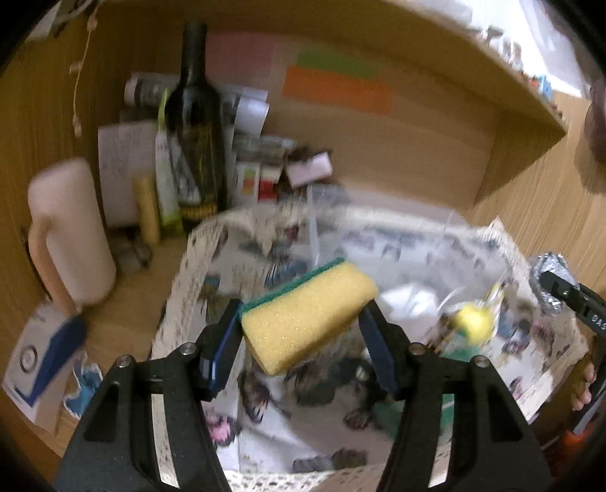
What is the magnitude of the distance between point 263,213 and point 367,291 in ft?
0.673

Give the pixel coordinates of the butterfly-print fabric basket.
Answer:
(197, 265)

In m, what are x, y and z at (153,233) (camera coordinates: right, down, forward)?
(-0.212, -0.016, 0.281)

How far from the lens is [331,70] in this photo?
331mm

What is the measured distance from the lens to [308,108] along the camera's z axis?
0.373 metres

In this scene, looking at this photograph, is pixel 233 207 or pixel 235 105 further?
pixel 233 207

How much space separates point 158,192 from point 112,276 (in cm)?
13.1

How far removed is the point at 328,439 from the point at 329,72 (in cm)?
49.6

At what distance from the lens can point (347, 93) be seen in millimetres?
358

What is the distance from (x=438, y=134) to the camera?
40.3cm

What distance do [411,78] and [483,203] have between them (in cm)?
36.1

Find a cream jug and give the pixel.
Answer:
[69,234]

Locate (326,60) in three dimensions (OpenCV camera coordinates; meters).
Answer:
(0.043, -0.330, 0.319)

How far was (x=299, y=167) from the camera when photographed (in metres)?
0.362

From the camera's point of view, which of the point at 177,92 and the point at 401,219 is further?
the point at 401,219

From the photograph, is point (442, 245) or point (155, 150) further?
point (442, 245)

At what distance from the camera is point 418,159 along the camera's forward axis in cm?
43.8

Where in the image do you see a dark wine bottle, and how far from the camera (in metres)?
(195, 125), 0.207 metres

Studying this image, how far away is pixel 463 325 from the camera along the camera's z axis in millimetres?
172

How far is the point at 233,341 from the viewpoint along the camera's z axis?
8.8 cm
